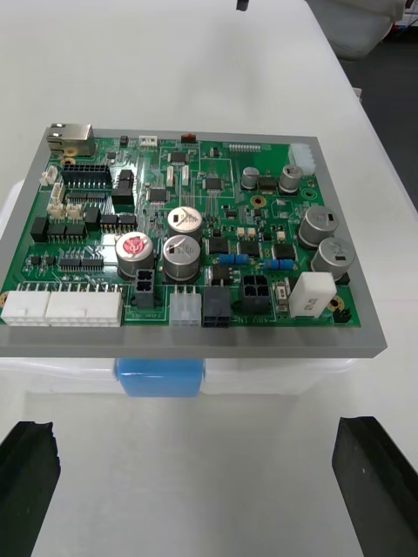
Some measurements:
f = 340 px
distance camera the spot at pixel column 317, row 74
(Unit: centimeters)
61.7
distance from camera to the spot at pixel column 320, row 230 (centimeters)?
17.4
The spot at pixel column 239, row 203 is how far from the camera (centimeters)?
20.4
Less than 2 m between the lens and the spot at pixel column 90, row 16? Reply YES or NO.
YES
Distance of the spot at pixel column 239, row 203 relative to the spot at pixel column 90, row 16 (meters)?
0.754
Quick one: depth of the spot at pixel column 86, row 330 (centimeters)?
15.4
